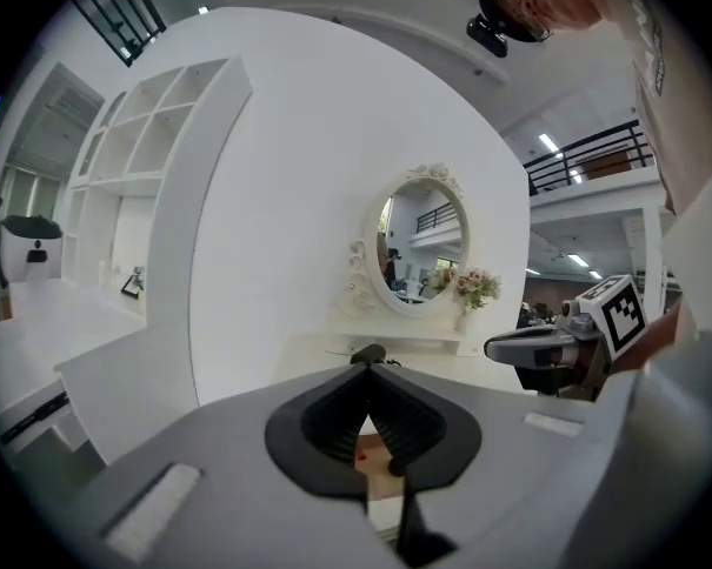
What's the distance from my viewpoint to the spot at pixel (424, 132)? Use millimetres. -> approx. 711 millimetres
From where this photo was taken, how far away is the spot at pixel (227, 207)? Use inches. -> approx. 24.5 inches
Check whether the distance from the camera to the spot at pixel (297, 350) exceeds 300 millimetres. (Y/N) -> Y
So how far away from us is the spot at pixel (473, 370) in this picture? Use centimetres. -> approx. 57.7 centimetres
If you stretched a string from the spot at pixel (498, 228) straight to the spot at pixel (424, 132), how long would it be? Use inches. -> approx. 27.1 inches
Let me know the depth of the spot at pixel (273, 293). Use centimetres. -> approx. 68.2 centimetres
